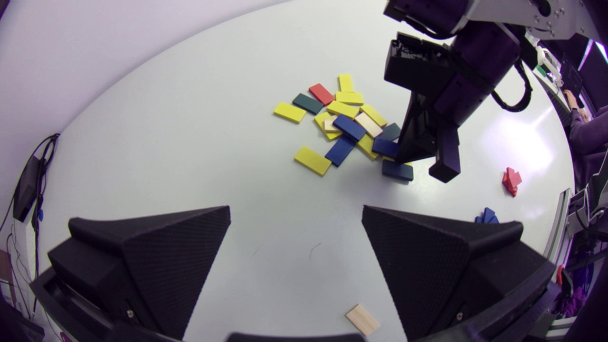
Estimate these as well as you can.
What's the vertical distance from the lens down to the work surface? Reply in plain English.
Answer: It's 24.0 cm up.
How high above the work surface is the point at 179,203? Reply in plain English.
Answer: Its height is 0.0 cm.
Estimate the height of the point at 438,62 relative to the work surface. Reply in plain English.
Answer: It's 14.9 cm up.
